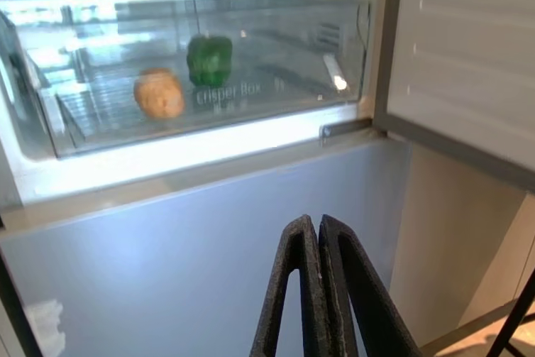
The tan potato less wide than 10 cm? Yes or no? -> Yes
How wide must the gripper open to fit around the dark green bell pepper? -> Around 5.9 cm
